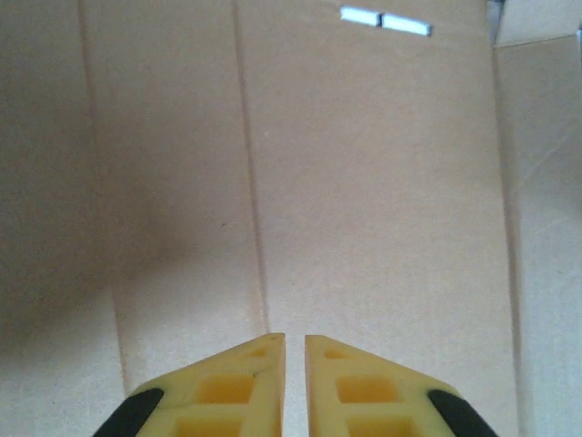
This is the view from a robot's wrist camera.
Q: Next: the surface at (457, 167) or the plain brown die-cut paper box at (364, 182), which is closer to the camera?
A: The surface at (457, 167) and the plain brown die-cut paper box at (364, 182) differ in depth, and the closer of them is the plain brown die-cut paper box at (364, 182).
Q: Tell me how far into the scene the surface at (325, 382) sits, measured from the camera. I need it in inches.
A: The depth of the surface at (325, 382) is 2.6 inches.
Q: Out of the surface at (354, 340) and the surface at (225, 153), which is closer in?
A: From the camera's viewpoint, the closer of the surface at (354, 340) and the surface at (225, 153) is the surface at (225, 153).
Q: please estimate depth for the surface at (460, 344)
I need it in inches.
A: The distance between the lens and the surface at (460, 344) is 7.7 inches.
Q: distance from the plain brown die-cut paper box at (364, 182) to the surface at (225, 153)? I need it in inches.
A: The distance from the plain brown die-cut paper box at (364, 182) to the surface at (225, 153) is 2.6 inches.
